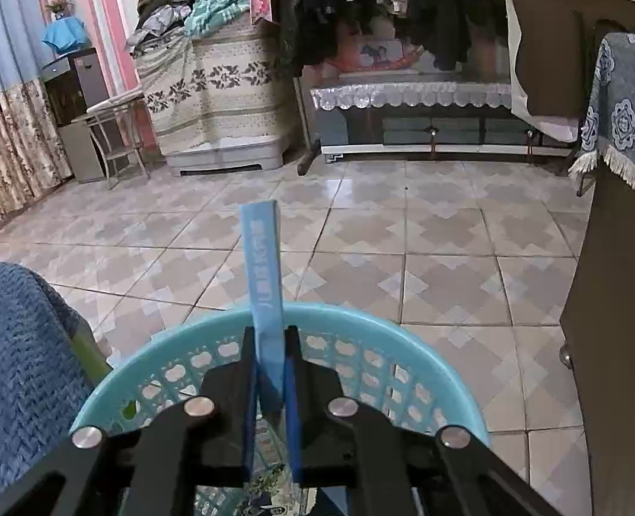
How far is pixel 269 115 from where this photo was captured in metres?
1.789

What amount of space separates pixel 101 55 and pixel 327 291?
2.566 metres

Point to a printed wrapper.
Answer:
(268, 502)

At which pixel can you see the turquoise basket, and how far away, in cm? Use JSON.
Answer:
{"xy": [420, 349], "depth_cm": 22.6}

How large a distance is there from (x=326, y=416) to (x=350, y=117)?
6.119 ft

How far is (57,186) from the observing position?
96.75 inches

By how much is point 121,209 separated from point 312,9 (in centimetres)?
146.2

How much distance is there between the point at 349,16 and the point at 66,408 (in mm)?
1790

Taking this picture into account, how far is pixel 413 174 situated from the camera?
1.672m

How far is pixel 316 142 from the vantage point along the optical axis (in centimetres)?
204.4

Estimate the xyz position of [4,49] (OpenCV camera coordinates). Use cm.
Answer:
(-230.3, -157.7, 163.4)

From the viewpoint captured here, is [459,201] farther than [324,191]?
No

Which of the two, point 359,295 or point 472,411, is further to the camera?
point 359,295

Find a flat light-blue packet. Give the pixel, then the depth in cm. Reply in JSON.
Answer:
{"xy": [265, 291], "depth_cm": 10.2}

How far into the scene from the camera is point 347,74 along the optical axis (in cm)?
186.4

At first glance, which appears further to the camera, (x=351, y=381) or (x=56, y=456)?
(x=351, y=381)

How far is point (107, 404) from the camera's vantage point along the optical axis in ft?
0.687

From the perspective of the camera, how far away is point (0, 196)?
6.304 ft

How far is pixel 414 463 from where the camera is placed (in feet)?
0.212

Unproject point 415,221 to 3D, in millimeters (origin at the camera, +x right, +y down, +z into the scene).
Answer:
(369, -132, 1328)
